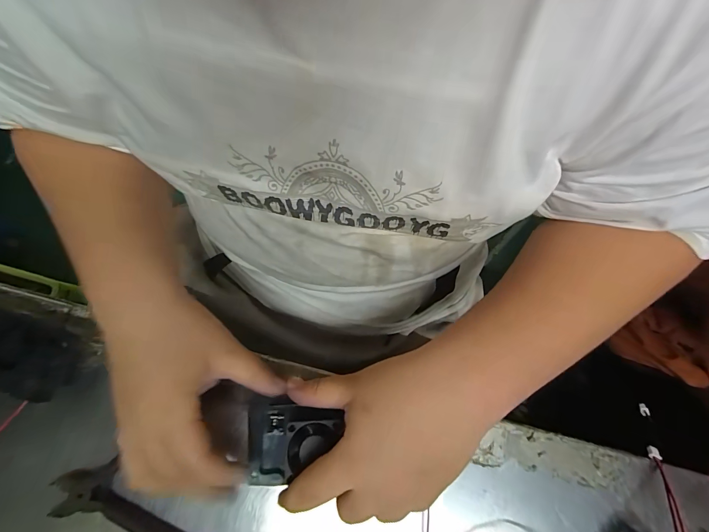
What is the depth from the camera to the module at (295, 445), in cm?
23.0
